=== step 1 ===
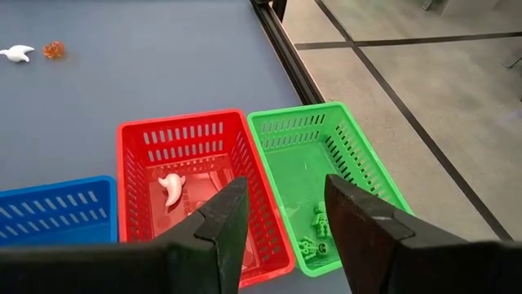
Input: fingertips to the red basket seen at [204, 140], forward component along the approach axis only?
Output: about 16.0 centimetres
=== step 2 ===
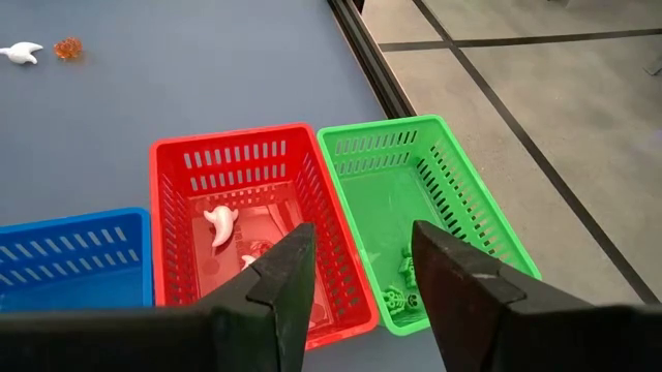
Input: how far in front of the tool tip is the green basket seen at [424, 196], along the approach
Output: about 18.6 centimetres
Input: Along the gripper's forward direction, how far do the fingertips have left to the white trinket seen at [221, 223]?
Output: about 12.7 centimetres
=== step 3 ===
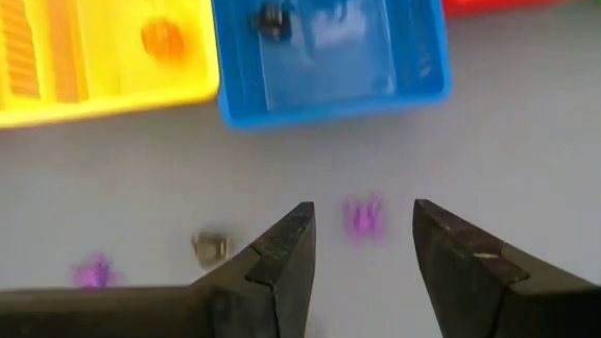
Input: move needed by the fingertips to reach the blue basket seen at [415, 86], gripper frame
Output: right: 3.8 centimetres, then up: 3.0 centimetres, then forward: 10.0 centimetres
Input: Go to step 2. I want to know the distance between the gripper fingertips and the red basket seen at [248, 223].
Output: about 17.2 centimetres
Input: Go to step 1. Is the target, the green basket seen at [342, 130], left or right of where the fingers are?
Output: right
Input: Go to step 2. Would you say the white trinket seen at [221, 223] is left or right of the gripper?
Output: left
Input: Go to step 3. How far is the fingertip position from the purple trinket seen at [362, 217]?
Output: about 11.1 centimetres
